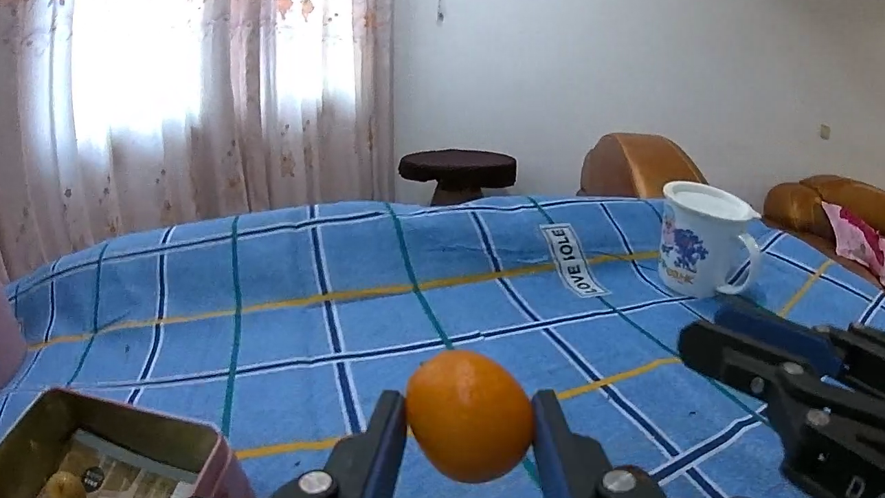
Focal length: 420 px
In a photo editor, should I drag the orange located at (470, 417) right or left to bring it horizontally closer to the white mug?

right

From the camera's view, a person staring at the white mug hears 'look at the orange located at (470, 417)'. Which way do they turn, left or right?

left

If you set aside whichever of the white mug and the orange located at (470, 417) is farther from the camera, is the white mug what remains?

no

